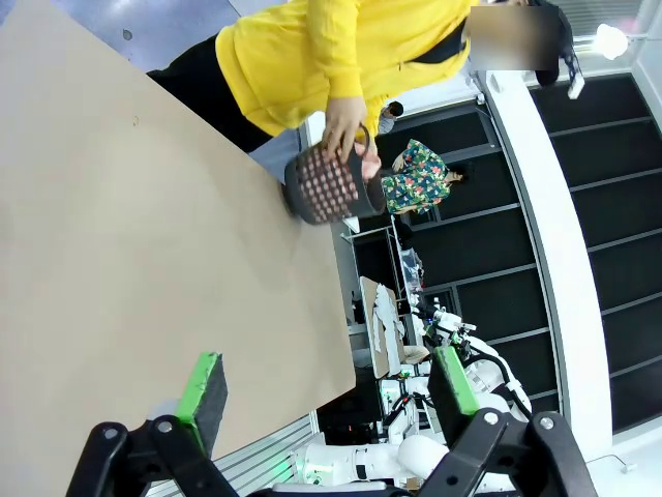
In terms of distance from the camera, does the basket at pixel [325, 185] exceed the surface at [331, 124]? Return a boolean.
true

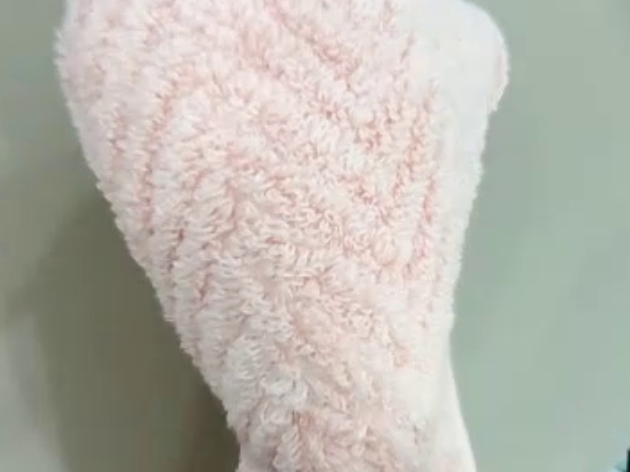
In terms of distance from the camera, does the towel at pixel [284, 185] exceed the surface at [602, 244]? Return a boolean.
false

